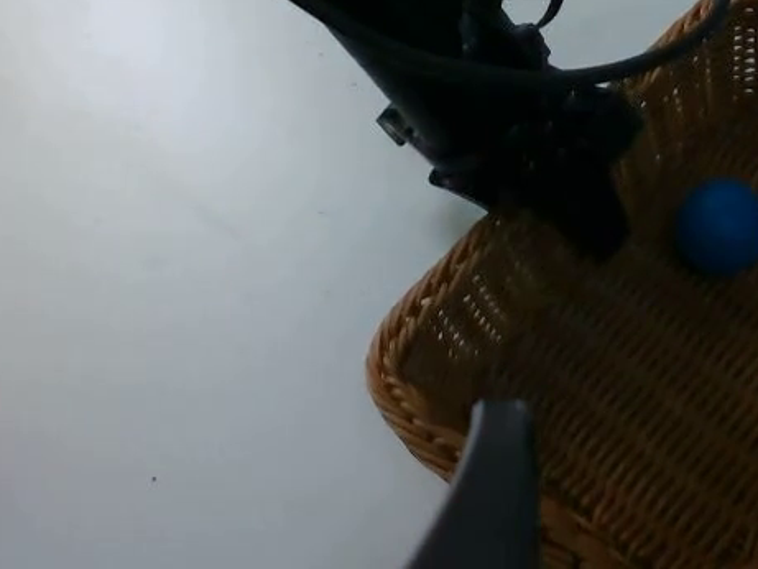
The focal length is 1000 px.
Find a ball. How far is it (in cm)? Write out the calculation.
Pixel: (721, 227)
Edges: (721, 178), (721, 275)
Size in the image = 275 - 178 = 97 px
Physical size ≈ 4.5 cm
Depth = focal length × physical size / size in the image = 1000 × 4.5 / 97 = 46.4 cm
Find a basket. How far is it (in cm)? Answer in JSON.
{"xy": [423, 418], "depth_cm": 40.1}
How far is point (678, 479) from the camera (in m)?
0.43
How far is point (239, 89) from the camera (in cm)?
58.6
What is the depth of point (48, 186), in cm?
55.8
